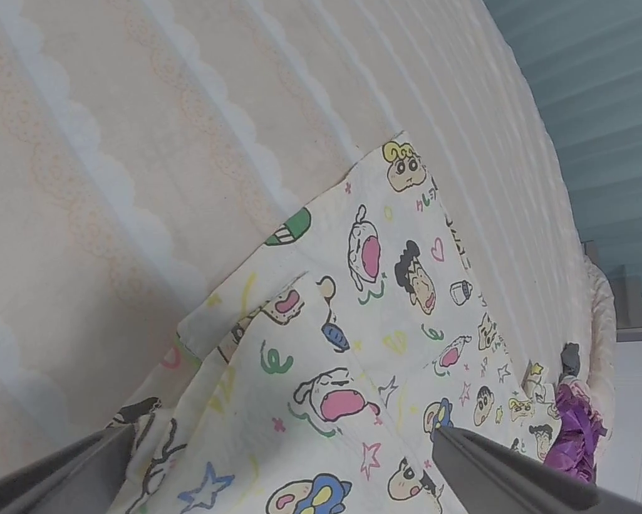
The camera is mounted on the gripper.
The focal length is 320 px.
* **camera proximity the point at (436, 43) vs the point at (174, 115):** the point at (174, 115)
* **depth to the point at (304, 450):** 150 mm
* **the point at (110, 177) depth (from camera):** 120 mm
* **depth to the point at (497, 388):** 348 mm
